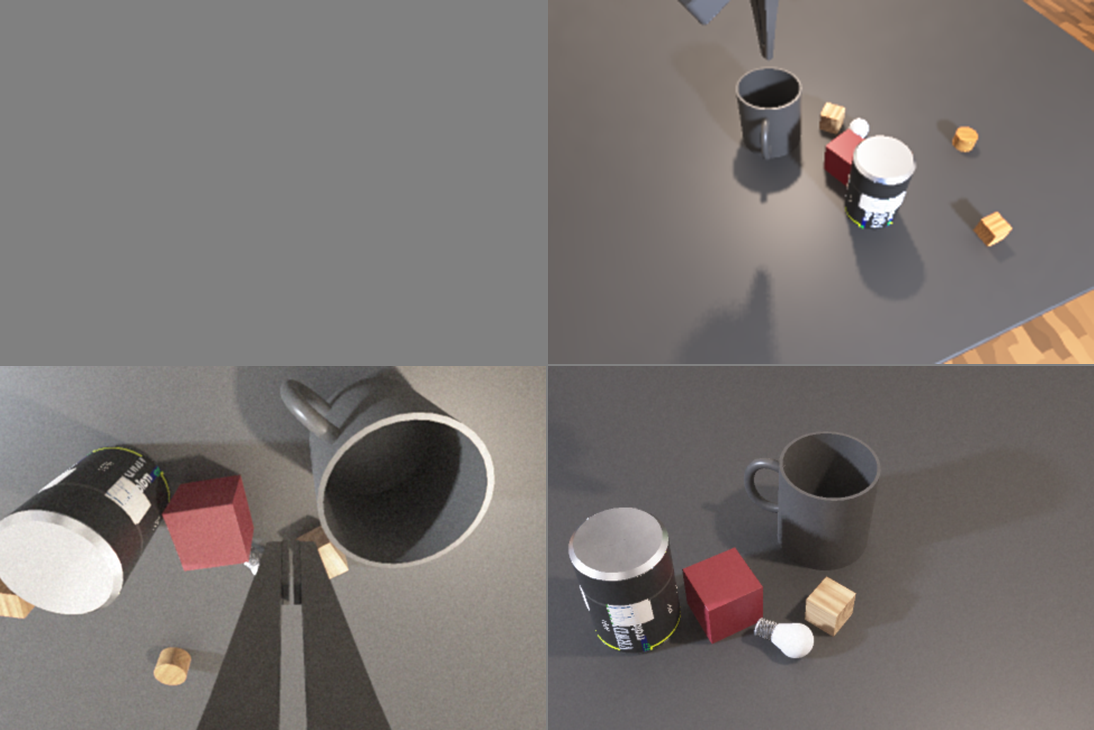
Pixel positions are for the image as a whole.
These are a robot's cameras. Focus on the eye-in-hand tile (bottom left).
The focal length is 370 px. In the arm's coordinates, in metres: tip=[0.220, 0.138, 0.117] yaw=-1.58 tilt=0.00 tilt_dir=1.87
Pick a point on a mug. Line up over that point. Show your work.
Mug: at (391, 471)
Where the gripper would land: (290, 394)
Offset right in the image: about 0.078 m
Offset up in the image: about -0.059 m
Image right, in the arm's axes = (cos(yaw), sin(yaw)) = (cos(-1.58), sin(-1.58)) = (-0.009, -1.000)
Image up, in the arm's axes = (-sin(yaw), cos(yaw)) = (1.000, -0.009)
Move = offset right * image right + offset up * image up = 0.078 * (-0.009, -1.000) + (-0.059) * (1.000, -0.009) = (-0.060, -0.077) m
Target = tip + move = (0.220, 0.138) + (-0.060, -0.077) = (0.160, 0.061) m
Length of the move = sqrt((-0.060)^2 + (-0.077)^2) = 0.098 m
Lined up to begin with (within 0.02 m)? 0.098 >= 0.02, so no
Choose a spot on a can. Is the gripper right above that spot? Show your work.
Can: at (81, 531)
Where the gripper would land: (290, 394)
Offset right in the image: about -0.112 m
Offset up in the image: about -0.046 m
Image right, in the arm's axes = (cos(yaw), sin(yaw)) = (cos(-1.58), sin(-1.58)) = (-0.009, -1.000)
Image up, in the arm's axes = (-sin(yaw), cos(yaw)) = (1.000, -0.009)
Move = offset right * image right + offset up * image up = -0.112 * (-0.009, -1.000) + (-0.046) * (1.000, -0.009) = (-0.045, 0.112) m
Target = tip + move = (0.220, 0.138) + (-0.045, 0.112) = (0.175, 0.250) m
Length of the move = sqrt((-0.045)^2 + 0.112^2) = 0.121 m
Lined up (within 0.02 m)? 0.121 >= 0.02, so no
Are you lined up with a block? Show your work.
Block: at (210, 522)
Where the gripper would land: (290, 394)
Offset right in the image: about -0.057 m
Offset up in the image: about -0.077 m
Image right, in the arm's axes = (cos(yaw), sin(yaw)) = (cos(-1.58), sin(-1.58)) = (-0.009, -1.000)
Image up, in the arm's axes = (-sin(yaw), cos(yaw)) = (1.000, -0.009)
Move = offset right * image right + offset up * image up = -0.057 * (-0.009, -1.000) + (-0.077) * (1.000, -0.009) = (-0.076, 0.058) m
Target = tip + move = (0.220, 0.138) + (-0.076, 0.058) = (0.144, 0.196) m
Length of the move = sqrt((-0.076)^2 + 0.058^2) = 0.096 m
Lined up (within 0.02 m)? 0.096 >= 0.02, so no
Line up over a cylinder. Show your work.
Cylinder: at (172, 665)
Where the gripper would land: (290, 394)
Offset right in the image: about -0.125 m
Offset up in the image: about -0.264 m
Image right, in the arm's axes = (cos(yaw), sin(yaw)) = (cos(-1.58), sin(-1.58)) = (-0.009, -1.000)
Image up, in the arm's axes = (-sin(yaw), cos(yaw)) = (1.000, -0.009)
Move = offset right * image right + offset up * image up = -0.125 * (-0.009, -1.000) + (-0.264) * (1.000, -0.009) = (-0.263, 0.127) m
Target = tip + move = (0.220, 0.138) + (-0.263, 0.127) = (-0.043, 0.265) m
Length of the move = sqrt((-0.263)^2 + 0.127^2) = 0.292 m
Lined up to begin with (within 0.02 m)? 0.292 >= 0.02, so no
